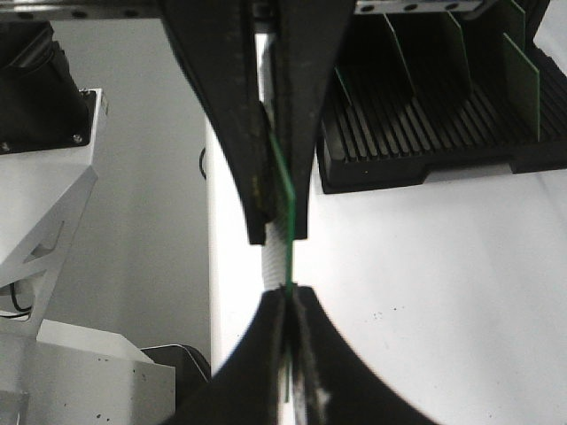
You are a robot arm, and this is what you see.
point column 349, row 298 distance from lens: 0.345 metres.
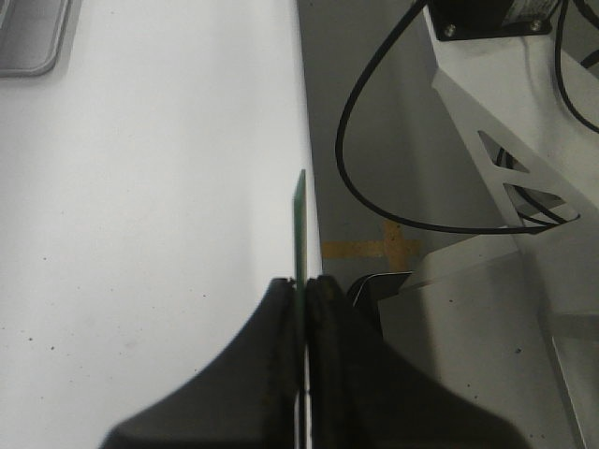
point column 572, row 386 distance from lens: 0.439 metres.
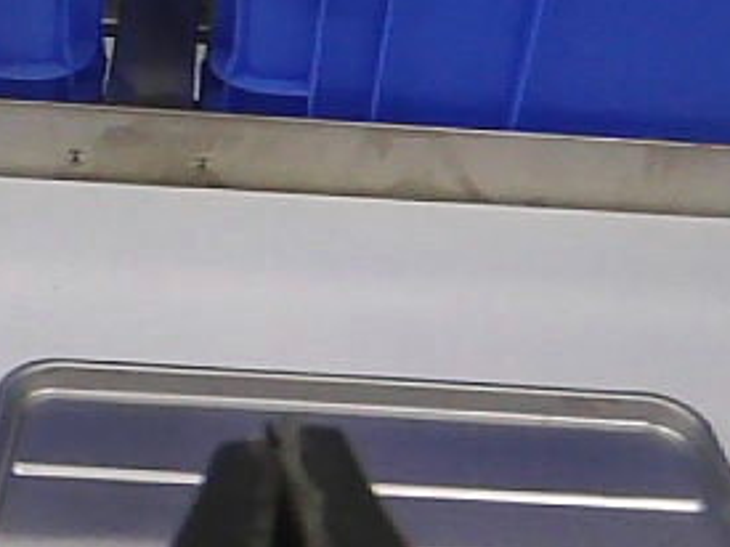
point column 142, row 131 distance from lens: 0.578 metres.
